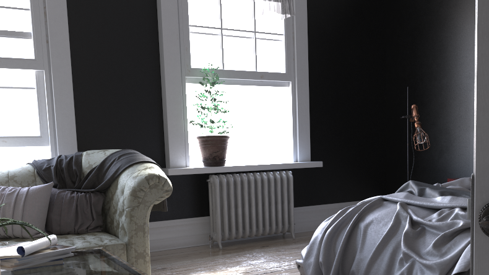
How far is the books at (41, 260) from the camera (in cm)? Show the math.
Opposite edges: (0, 263), (73, 256)
True span ≈ 37.5 cm
Span in the image = √((73 − 0)² + (263 − 256)²) = 73 px
Focal length ≈ 550 px
Distance from the camera = focal length × true span / span in the image = 550 × 37.5 / 73 = 282.5 cm
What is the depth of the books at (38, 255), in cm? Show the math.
Opposite edges: (0, 260), (75, 248)
True span ≈ 39.0 cm
Span in the image = √((75 − 0)² + (260 − 248)²) = 76 px
Distance from the camera = focal length × true span / span in the image = 550 × 39.0 / 76 = 282.2 cm
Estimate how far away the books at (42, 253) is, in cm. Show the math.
Opposite edges: (2, 259), (75, 248)
True span ≈ 38.0 cm
Span in the image = √((75 − 2)² + (259 − 248)²) = 74 px
Distance from the camera = focal length × true span / span in the image = 550 × 38.0 / 74 = 282.4 cm
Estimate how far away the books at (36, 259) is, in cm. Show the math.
Opposite edges: (0, 264), (72, 253)
True span ≈ 37.2 cm
Span in the image = √((72 − 0)² + (264 − 253)²) = 73 px
Distance from the camera = focal length × true span / span in the image = 550 × 37.2 / 73 = 280.3 cm
